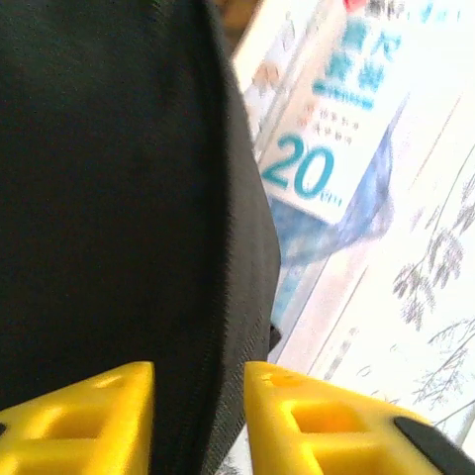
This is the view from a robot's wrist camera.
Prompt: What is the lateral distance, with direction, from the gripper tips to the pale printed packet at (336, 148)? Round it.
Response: right by 0.07 m

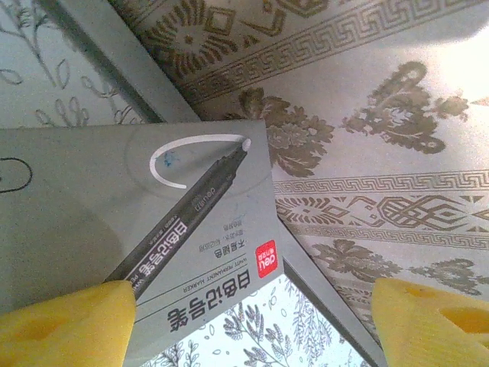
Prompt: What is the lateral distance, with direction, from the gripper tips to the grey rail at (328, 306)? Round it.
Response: right by 0.07 m

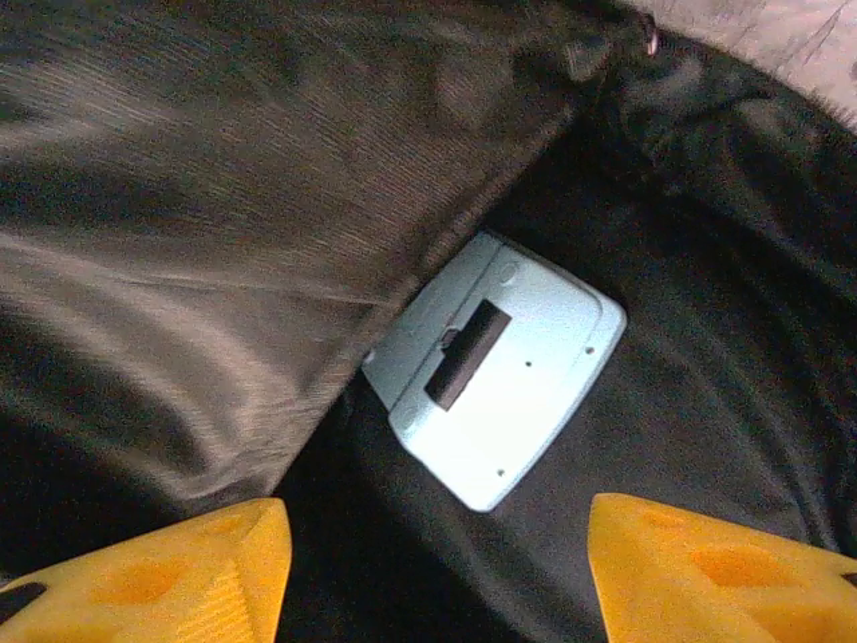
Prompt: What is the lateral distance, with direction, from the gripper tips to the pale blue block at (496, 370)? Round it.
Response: right by 0.03 m

